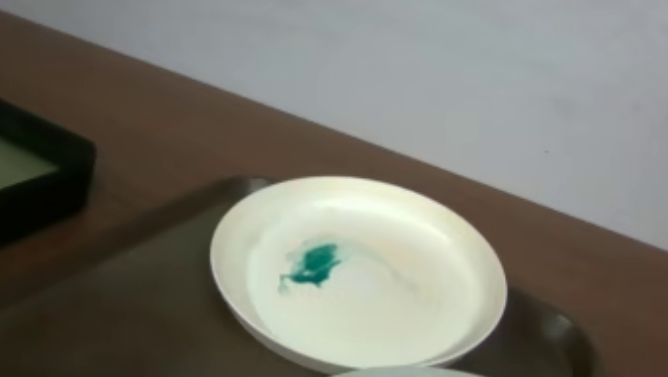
[request] Calculate the distance from the surface at <306, 38> to the surface at <312, 82>. Tell me briefly.
[reply] Somewhere around 45 mm.
[request] Calculate the distance from the surface at <244, 169> to the surface at <437, 368>. Tell me briefly.
[reply] Somewhere around 270 mm.
[request] Calculate the distance from the surface at <26, 227> to the surface at <177, 84>. Tell me briefly.
[reply] Somewhere around 338 mm.
[request] What depth would a depth sensor at the camera report for the surface at <437, 368>? Tell me briefly.
[reply] That's 363 mm.
[request] Tell me the distance from the camera to the surface at <244, 169>. Tell me briefly.
[reply] That's 564 mm.
[request] From this vantage point, how far off is the surface at <312, 82>? Tell me briefly.
[reply] Roughly 684 mm from the viewpoint.
